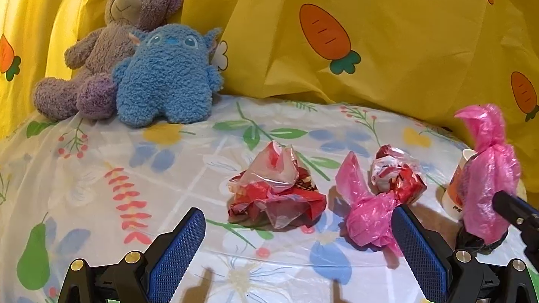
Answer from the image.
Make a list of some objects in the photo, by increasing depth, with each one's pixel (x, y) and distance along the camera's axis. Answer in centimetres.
- crumpled red plastic wrapper: [275, 185], 17.6 cm
- paper cup: [451, 202], 25.1 cm
- crumpled red plastic wrapper: [392, 168], 26.1 cm
- blue plush toy: [170, 74], 30.1 cm

